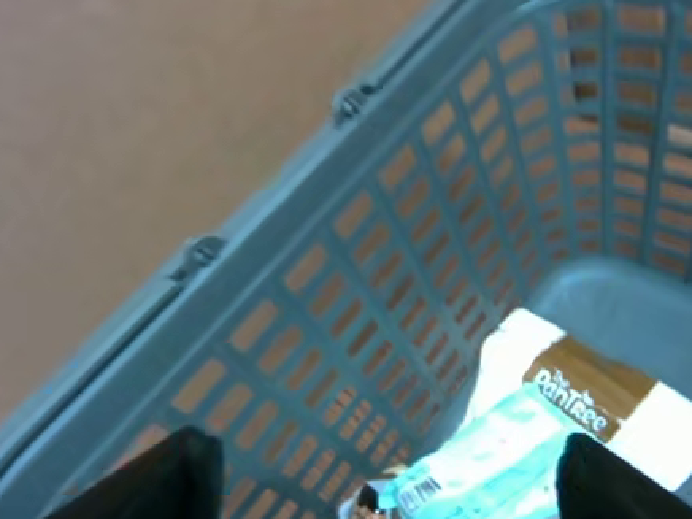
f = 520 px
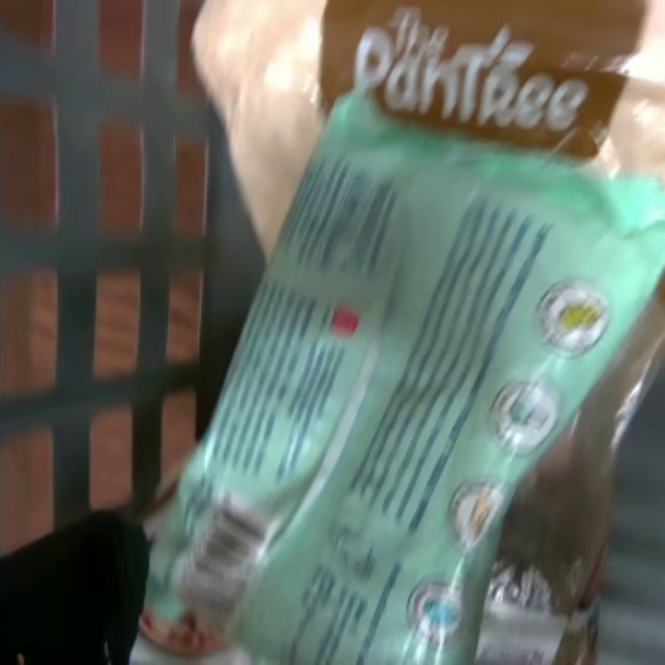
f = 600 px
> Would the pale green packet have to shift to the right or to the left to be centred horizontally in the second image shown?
Left
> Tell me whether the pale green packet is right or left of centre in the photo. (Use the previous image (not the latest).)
Right
